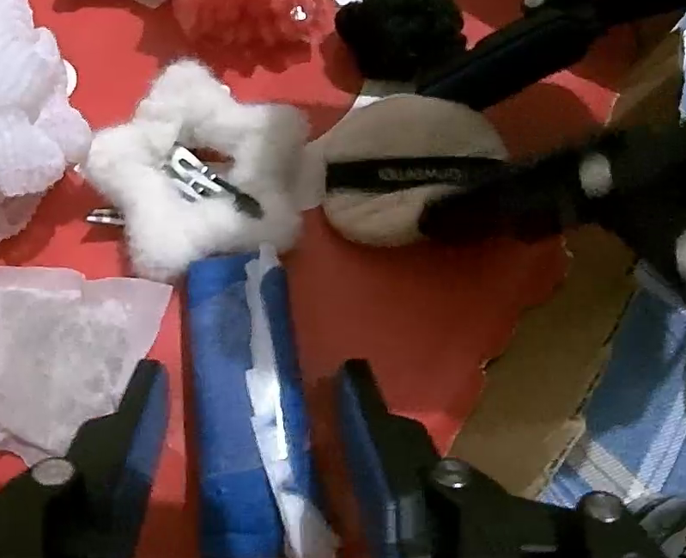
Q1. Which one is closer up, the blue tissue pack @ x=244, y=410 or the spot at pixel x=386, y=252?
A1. The blue tissue pack @ x=244, y=410, I think.

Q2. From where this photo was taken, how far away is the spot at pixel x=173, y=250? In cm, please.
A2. Around 12.6 centimetres.

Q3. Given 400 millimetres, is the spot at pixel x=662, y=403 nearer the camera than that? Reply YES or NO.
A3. YES

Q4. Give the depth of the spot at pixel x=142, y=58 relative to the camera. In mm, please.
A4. About 165 millimetres from the camera.

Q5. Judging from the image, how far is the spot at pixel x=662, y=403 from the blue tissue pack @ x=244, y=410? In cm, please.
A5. That's roughly 13.3 centimetres.

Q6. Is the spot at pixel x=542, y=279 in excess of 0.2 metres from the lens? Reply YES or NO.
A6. NO

